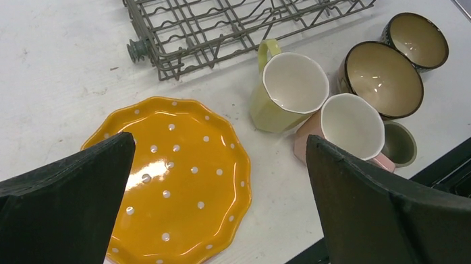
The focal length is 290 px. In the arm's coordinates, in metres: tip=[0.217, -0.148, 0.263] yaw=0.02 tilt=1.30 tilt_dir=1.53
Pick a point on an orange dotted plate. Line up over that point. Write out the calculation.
Orange dotted plate: at (185, 203)
Going straight down, the gripper lands at: (189, 190)
Offset right in the image ≈ -0.003 m
Offset up in the image ≈ -0.014 m
Image right, in the arm's axes = (cos(yaw), sin(yaw)) = (cos(0.02), sin(0.02)) = (1.000, 0.020)
Image up, in the arm's axes = (-sin(yaw), cos(yaw)) = (-0.020, 1.000)
Move = offset right × image right + offset up × image up = -0.003 × (1.000, 0.020) + (-0.014) × (-0.020, 1.000) = (-0.003, -0.014) m
Target = tip + move = (0.217, -0.148) + (-0.003, -0.014) = (0.214, -0.162) m
Distance to move = √((-0.003)² + (-0.014)²) = 0.014 m
Lined up before the move (within 0.02 m)? 0.014 < 0.02, so yes
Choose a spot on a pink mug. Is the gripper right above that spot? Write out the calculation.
Pink mug: at (347, 122)
Going straight down, the gripper lands at: (189, 190)
Offset right in the image ≈ 0.190 m
Offset up in the image ≈ 0.084 m
Image right, in the arm's axes = (cos(yaw), sin(yaw)) = (cos(0.02), sin(0.02)) = (1.000, 0.020)
Image up, in the arm's axes = (-sin(yaw), cos(yaw)) = (-0.020, 1.000)
Move = offset right × image right + offset up × image up = 0.190 × (1.000, 0.020) + 0.084 × (-0.020, 1.000) = (0.188, 0.088) m
Target = tip + move = (0.217, -0.148) + (0.188, 0.088) = (0.405, -0.060) m
Distance to move = √(0.188² + 0.088²) = 0.208 m
Lined up (within 0.02 m)? 0.208 ≥ 0.02, so no
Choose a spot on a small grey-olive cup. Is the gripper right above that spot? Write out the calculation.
Small grey-olive cup: at (400, 147)
Going straight down, the gripper lands at: (189, 190)
Offset right in the image ≈ 0.308 m
Offset up in the image ≈ 0.073 m
Image right, in the arm's axes = (cos(yaw), sin(yaw)) = (cos(0.02), sin(0.02)) = (1.000, 0.020)
Image up, in the arm's axes = (-sin(yaw), cos(yaw)) = (-0.020, 1.000)
Move = offset right × image right + offset up × image up = 0.308 × (1.000, 0.020) + 0.073 × (-0.020, 1.000) = (0.307, 0.079) m
Target = tip + move = (0.217, -0.148) + (0.307, 0.079) = (0.524, -0.069) m
Distance to move = √(0.307² + 0.079²) = 0.317 m
Lined up (within 0.02 m)? 0.317 ≥ 0.02, so no
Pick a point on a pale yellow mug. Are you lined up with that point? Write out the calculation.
Pale yellow mug: at (291, 91)
Going straight down, the gripper lands at: (189, 190)
Offset right in the image ≈ 0.119 m
Offset up in the image ≈ 0.123 m
Image right, in the arm's axes = (cos(yaw), sin(yaw)) = (cos(0.02), sin(0.02)) = (1.000, 0.020)
Image up, in the arm's axes = (-sin(yaw), cos(yaw)) = (-0.020, 1.000)
Move = offset right × image right + offset up × image up = 0.119 × (1.000, 0.020) + 0.123 × (-0.020, 1.000) = (0.117, 0.125) m
Target = tip + move = (0.217, -0.148) + (0.117, 0.125) = (0.334, -0.023) m
Distance to move = √(0.117² + 0.125²) = 0.171 m
Lined up (within 0.02 m)? 0.171 ≥ 0.02, so no
